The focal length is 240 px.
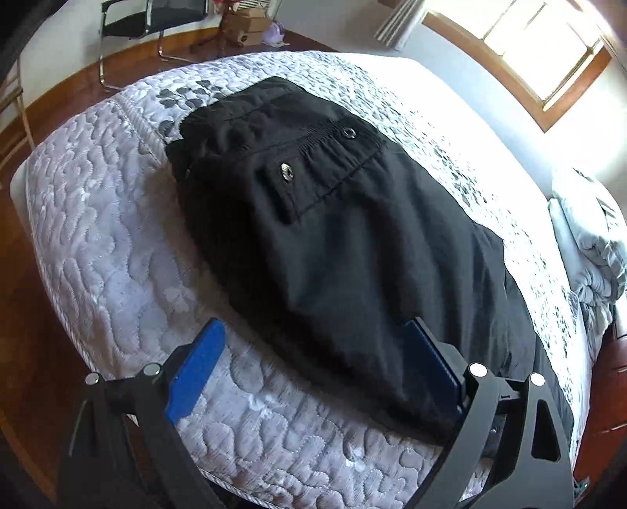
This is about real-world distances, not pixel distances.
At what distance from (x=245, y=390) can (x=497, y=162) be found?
1184 millimetres

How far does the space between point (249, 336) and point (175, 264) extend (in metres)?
0.071

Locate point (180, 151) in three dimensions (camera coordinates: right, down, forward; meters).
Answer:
(-0.107, -0.085, 0.156)

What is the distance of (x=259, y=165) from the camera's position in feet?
0.440

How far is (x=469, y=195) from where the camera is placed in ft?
1.444

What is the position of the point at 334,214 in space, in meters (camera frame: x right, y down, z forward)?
(0.013, -0.029, 0.161)

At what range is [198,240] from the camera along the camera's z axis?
158 mm

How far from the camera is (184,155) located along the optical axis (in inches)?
6.08

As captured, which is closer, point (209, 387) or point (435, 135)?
point (209, 387)

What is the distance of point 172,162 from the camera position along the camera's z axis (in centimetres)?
16.0

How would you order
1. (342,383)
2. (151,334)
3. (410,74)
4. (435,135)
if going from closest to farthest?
1. (151,334)
2. (342,383)
3. (435,135)
4. (410,74)

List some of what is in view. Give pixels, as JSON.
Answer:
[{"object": "wooden floor", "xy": [23, 313]}, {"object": "chair", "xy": [153, 19]}, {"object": "bright window", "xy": [528, 51]}, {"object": "quilted mattress", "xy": [98, 234]}, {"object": "crumpled grey duvet", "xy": [595, 243]}]

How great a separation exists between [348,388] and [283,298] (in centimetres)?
7.9

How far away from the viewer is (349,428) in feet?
0.475

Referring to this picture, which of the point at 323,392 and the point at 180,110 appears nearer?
the point at 323,392

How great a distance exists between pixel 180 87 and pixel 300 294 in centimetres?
29.5

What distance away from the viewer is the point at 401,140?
40.8cm

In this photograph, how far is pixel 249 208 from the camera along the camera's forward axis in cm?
13.0
